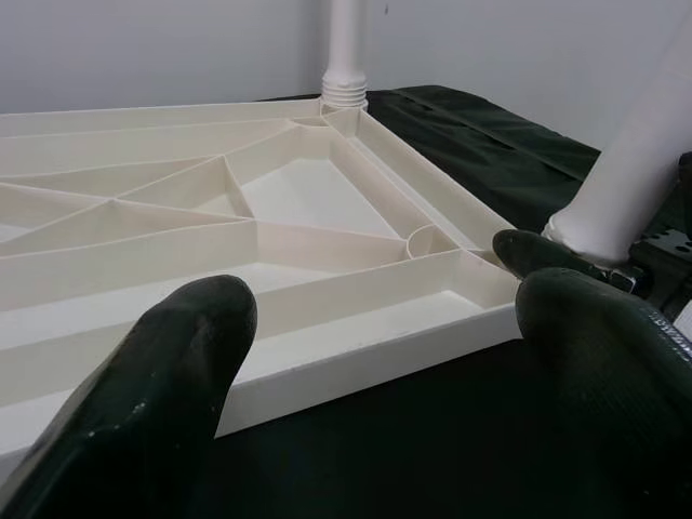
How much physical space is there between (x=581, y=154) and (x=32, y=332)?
53.1 cm

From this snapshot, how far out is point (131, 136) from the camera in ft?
1.228

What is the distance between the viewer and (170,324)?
7.1cm

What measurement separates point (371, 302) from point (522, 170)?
10.96 inches

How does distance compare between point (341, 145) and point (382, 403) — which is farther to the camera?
point (341, 145)

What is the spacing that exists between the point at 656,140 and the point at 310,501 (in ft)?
0.746

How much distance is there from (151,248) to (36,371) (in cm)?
9.2

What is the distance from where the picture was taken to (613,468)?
7.0 cm

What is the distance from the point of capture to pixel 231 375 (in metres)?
0.090

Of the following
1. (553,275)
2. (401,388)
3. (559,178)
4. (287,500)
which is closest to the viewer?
(553,275)

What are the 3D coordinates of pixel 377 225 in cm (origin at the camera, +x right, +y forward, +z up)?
(1.8, 34.2, 2.5)

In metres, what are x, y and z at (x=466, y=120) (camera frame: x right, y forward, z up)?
(0.141, 0.557, 0.172)

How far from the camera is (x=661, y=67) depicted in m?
0.209

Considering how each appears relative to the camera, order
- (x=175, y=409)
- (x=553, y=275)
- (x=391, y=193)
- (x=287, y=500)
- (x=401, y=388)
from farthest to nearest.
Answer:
(x=391, y=193)
(x=401, y=388)
(x=287, y=500)
(x=553, y=275)
(x=175, y=409)

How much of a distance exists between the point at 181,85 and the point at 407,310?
0.398m

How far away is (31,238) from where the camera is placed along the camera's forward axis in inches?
9.61

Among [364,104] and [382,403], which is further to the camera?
[364,104]

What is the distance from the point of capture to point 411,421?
0.218 metres

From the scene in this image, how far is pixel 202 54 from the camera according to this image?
49.3 cm

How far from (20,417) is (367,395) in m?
0.155

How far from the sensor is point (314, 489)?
0.611ft

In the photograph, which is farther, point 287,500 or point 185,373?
point 287,500

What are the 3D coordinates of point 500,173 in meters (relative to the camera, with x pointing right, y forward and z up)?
(0.145, 0.442, 0.084)
